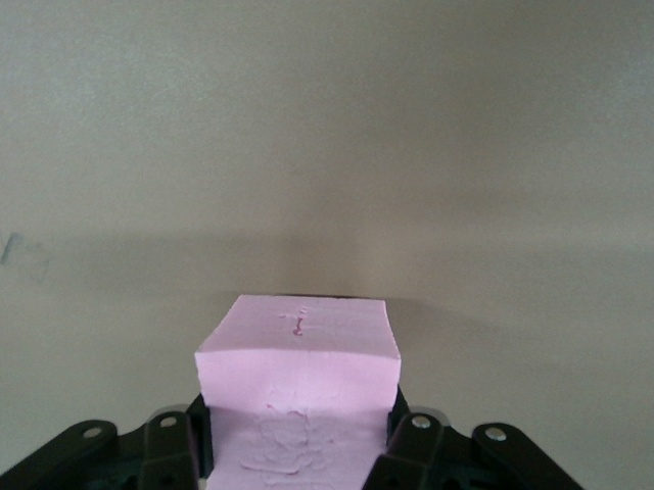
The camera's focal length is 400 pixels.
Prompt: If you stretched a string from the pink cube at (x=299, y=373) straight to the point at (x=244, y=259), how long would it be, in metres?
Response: 0.085m

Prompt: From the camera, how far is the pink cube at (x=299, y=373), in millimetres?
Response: 121mm

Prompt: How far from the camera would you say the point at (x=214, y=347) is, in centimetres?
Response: 12.3cm

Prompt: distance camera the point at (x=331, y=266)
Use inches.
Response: 7.5in

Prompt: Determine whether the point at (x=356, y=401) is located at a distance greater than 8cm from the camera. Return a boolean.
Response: True

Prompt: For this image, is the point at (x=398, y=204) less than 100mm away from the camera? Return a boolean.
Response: False

